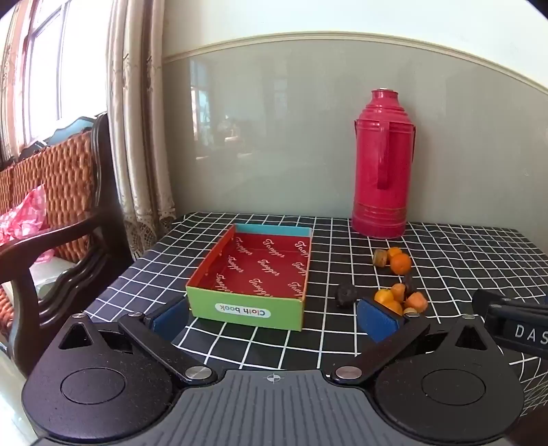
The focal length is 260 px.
Which is nearer to the camera, would you say: point (262, 239) or point (117, 144)?
A: point (117, 144)
B: point (262, 239)
B
Tell me how far it is between point (117, 144) and point (326, 234).
A: 661mm
B: 411mm
A
Compute the depth of point (79, 185) in camera coordinates.
A: 273mm
B: 442mm
C: 715mm
D: 1157mm
C
depth of point (386, 229)
A: 319mm
B: 586mm
B
Which object has the greater depth, point (326, 234) or point (307, 212)?
A: point (326, 234)
B: point (307, 212)
B
How far away from the viewer does point (262, 333) sit?
A: 338mm
B: 694mm
C: 2940mm
D: 1429mm
A
How far apart are point (79, 185) and point (262, 239) in real space, point to point?
A: 470mm
B: 202mm
C: 718mm
D: 308mm
C
